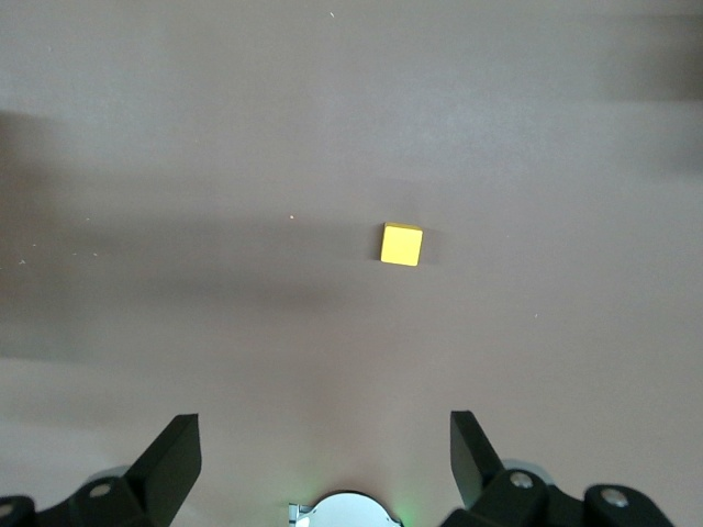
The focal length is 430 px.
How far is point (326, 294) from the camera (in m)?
0.643
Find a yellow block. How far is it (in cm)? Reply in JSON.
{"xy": [401, 238], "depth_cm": 57.1}
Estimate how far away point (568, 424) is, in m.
0.663
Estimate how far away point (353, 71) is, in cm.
56.5
